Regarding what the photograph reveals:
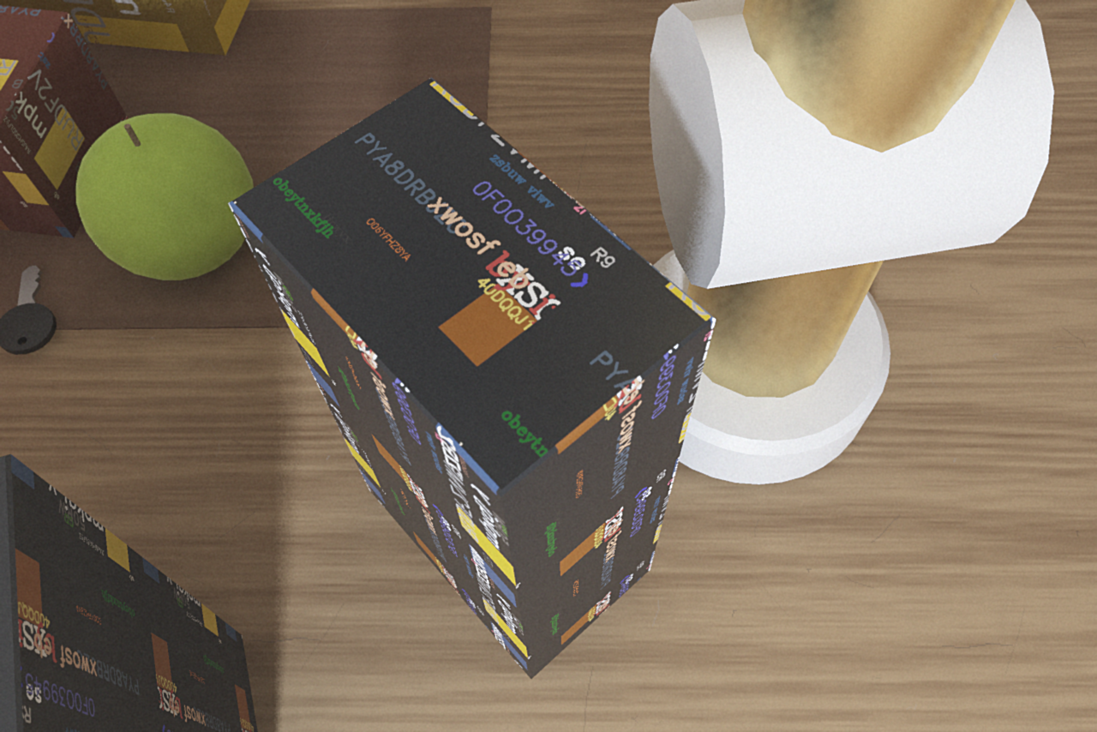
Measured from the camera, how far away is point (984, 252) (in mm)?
416

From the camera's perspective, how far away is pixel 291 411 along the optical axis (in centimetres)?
38.2

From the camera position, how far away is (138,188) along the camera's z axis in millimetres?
362

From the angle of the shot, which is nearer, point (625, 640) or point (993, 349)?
point (625, 640)

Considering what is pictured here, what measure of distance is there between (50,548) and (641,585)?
20.6 cm

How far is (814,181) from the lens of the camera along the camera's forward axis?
229 mm

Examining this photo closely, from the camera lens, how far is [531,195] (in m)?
0.21

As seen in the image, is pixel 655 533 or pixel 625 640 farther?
pixel 625 640

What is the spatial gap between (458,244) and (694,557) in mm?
191

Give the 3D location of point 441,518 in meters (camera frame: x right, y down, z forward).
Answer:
(-0.029, 0.042, 0.254)

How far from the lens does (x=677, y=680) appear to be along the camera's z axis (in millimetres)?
327

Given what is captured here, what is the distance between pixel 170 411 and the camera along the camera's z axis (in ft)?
1.26

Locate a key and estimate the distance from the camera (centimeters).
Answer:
(27,319), 40.1 centimeters

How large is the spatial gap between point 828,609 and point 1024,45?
0.20 metres

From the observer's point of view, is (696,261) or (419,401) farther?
(696,261)

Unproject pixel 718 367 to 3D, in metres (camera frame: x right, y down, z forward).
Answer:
(0.062, 0.000, 0.336)

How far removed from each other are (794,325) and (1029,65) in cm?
10.1

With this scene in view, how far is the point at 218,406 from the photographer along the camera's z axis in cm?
38.4
